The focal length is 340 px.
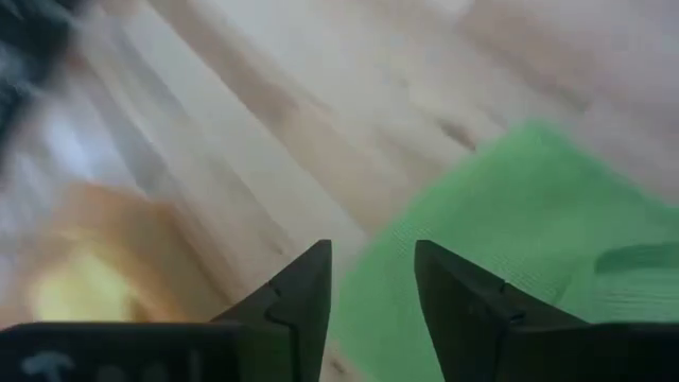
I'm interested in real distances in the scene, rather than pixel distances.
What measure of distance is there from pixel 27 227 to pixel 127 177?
0.203m

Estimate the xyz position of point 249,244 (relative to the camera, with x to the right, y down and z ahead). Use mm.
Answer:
(-69, 39, 259)

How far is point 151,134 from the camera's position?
33.5 centimetres

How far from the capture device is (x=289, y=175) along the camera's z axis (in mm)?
252

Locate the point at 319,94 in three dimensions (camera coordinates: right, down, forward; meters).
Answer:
(-0.015, -0.071, 0.249)

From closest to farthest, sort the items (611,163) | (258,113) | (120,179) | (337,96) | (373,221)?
(611,163) < (373,221) < (337,96) < (258,113) < (120,179)

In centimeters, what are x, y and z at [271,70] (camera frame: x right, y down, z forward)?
(-5.6, -9.8, 27.4)

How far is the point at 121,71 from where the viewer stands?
14.82 inches

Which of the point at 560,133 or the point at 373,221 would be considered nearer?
the point at 560,133

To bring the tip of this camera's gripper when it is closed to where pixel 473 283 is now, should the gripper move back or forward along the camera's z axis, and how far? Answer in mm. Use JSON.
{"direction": "back", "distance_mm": 35}

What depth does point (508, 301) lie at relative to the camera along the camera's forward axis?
2.58 inches

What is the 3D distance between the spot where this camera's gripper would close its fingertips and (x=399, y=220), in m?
0.099

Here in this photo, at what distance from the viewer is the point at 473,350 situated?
0.227 ft

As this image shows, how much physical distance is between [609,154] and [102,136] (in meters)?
0.447

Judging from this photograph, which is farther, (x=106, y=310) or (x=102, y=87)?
(x=102, y=87)

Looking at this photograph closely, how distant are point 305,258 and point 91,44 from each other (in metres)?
0.484

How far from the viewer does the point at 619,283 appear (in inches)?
5.97

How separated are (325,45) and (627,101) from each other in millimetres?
186

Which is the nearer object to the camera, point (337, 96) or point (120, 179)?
point (337, 96)

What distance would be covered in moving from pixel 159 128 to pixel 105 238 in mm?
120

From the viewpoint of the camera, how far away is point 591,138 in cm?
16.9

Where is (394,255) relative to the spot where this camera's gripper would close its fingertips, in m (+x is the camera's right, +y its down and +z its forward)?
(0.021, 0.018, 0.093)

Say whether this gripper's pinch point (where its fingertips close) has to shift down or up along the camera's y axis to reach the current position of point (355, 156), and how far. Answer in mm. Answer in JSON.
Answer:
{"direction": "up", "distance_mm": 42}

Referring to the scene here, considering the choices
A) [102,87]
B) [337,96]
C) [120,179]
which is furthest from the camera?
[102,87]

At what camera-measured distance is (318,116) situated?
0.810 ft

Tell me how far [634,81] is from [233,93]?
26.5cm

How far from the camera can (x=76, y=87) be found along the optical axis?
41.7cm
